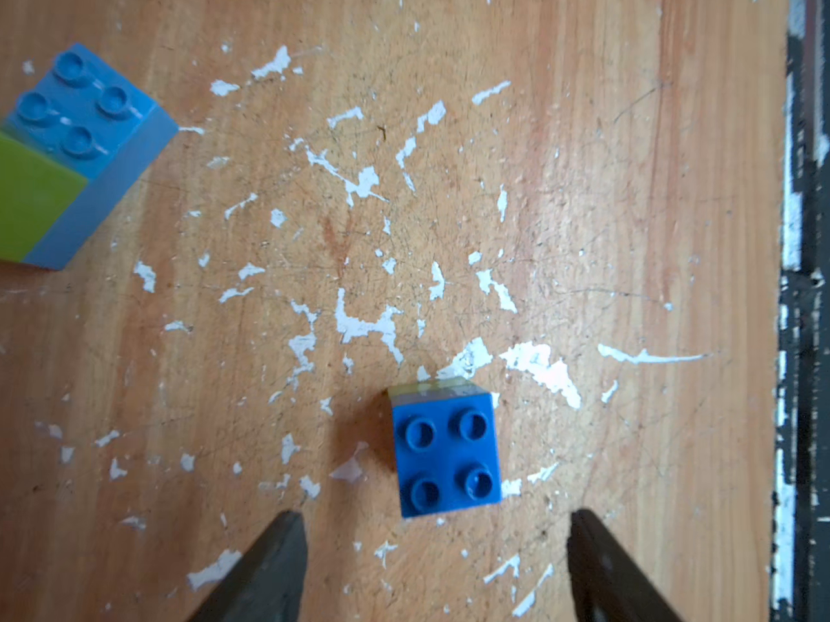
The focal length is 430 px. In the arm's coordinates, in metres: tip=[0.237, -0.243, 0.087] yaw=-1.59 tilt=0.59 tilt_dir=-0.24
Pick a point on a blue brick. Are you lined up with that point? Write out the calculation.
Blue brick: pixel (444, 451)
Spot straight below the gripper: (417, 481)
Offset right in the image ≈ 0.008 m
Offset up in the image ≈ 0.007 m
Image right, in the arm's axes = (cos(yaw), sin(yaw)) = (cos(-1.59), sin(-1.59)) = (-0.019, -1.000)
Image up, in the arm's axes = (-sin(yaw), cos(yaw)) = (1.000, -0.019)
Move = offset right × image right + offset up × image up = 0.008 × (-0.019, -1.000) + 0.007 × (1.000, -0.019) = (0.007, -0.008) m
New position = tip + move = (0.237, -0.243) + (0.007, -0.008) = (0.244, -0.251) m
Length of the move = √(0.007² + (-0.008)²) = 0.011 m
Lined up (within 0.02 m)? 0.011 < 0.02, so yes
